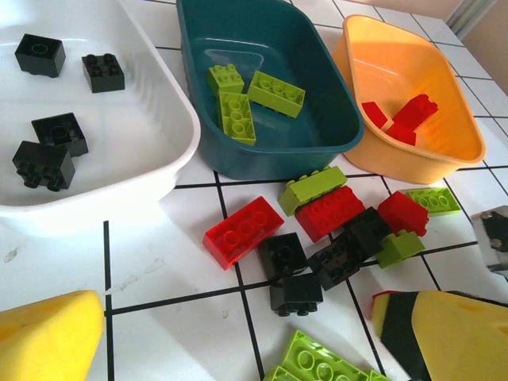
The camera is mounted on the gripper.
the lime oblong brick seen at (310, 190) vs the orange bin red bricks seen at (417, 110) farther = orange bin red bricks
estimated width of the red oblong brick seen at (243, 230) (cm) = 3
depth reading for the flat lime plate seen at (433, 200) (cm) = 36
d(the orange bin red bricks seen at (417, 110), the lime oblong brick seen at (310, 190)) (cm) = 22
